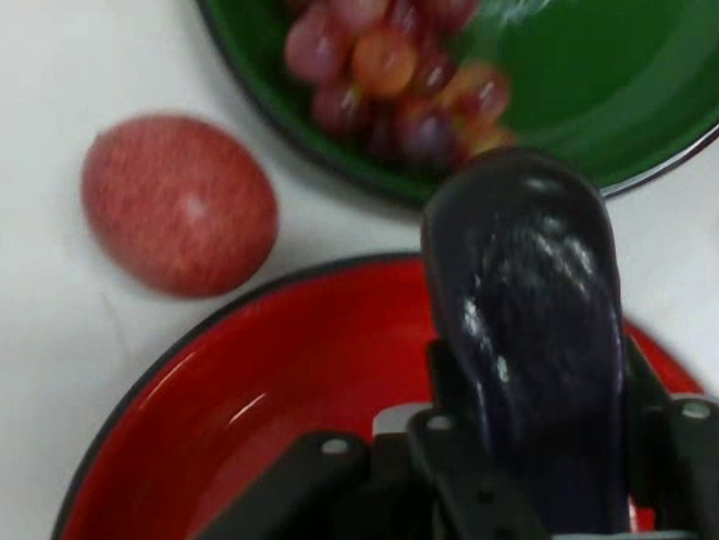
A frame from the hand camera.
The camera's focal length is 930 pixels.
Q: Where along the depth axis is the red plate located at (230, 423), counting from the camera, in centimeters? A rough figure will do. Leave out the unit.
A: 33
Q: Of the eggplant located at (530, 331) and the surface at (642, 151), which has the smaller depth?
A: eggplant located at (530, 331)
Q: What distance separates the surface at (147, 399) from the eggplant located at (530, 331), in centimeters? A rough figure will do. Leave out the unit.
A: 17
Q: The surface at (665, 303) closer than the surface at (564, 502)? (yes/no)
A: no
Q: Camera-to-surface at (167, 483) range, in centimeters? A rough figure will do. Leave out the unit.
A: 32
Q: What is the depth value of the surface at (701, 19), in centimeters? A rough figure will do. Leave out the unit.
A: 33
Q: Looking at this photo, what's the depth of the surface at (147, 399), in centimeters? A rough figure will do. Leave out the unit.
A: 31
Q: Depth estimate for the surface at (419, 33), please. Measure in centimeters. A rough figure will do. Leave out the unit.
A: 31
